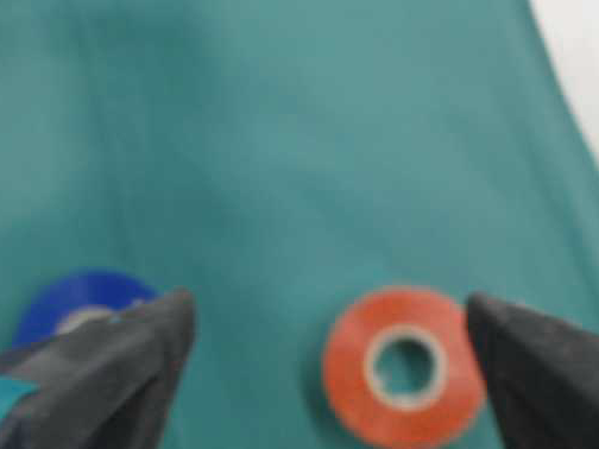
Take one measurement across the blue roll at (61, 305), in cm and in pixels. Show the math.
Actual size ≈ 5.7 cm
Opposite edges: (20, 321), (134, 278)
Size in pixels = √((134 - 20)² + (321 - 278)²) = 122 px
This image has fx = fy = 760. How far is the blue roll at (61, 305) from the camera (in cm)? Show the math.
Depth = focal length × actual size / size in pixels = 760 × 5.7 / 122 = 35.5 cm
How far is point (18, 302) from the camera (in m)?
0.373
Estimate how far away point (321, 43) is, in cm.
40.2
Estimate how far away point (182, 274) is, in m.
0.377
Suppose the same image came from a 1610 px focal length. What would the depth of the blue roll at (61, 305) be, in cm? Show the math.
Depth = focal length × actual size / size in pixels = 1610 × 5.7 / 122 = 75.2 cm
